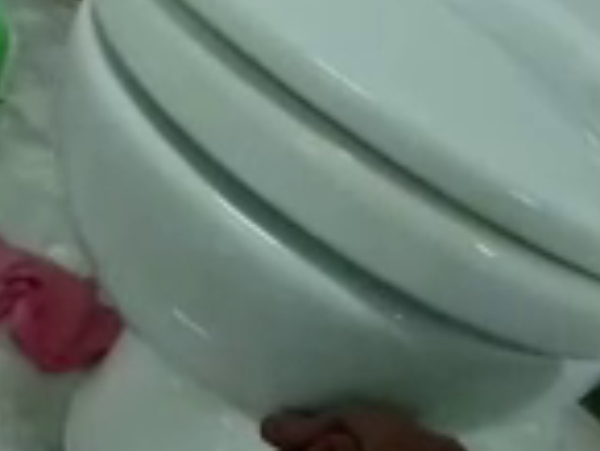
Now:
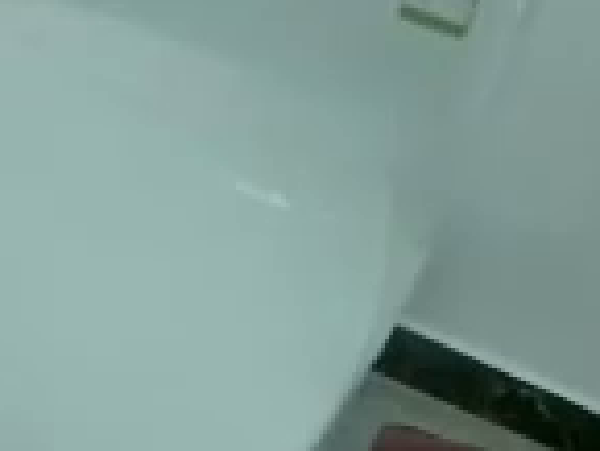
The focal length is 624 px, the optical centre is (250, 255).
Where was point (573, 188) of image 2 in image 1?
out of view
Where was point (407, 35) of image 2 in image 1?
out of view
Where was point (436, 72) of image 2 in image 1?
out of view
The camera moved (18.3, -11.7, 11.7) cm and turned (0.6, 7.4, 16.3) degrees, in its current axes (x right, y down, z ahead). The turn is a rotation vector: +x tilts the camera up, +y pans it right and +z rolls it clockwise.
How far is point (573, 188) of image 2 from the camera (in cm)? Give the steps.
Same point in image 1: out of view, so can't triangulate
Depth by eye ≈ 76.2 cm
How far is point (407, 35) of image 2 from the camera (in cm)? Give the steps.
Same point in image 1: out of view, so can't triangulate
Depth by eye ≈ 42.0 cm
